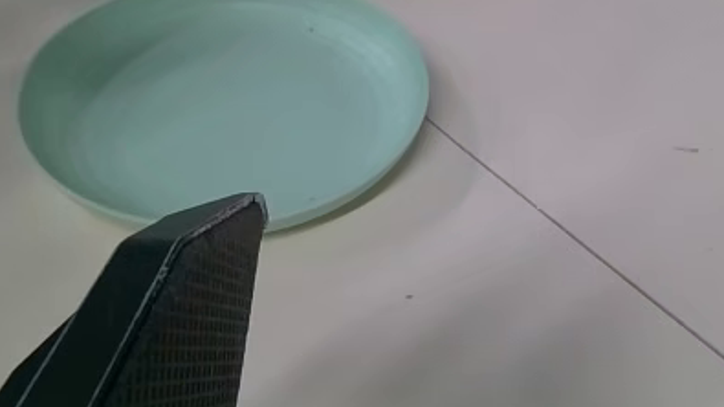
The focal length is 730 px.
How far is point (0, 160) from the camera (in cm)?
32.7
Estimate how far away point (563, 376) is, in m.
0.278
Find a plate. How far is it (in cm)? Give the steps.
Pixel: (193, 92)
Edge pixels: (21, 91), (426, 108)
Size in the image = √((426 - 21)² + (108 - 91)²) = 405 px
Real size ≈ 19.7 cm
Depth = focal length × real size / size in the image = 730 × 19.7 / 405 = 35.5 cm
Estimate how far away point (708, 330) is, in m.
0.300
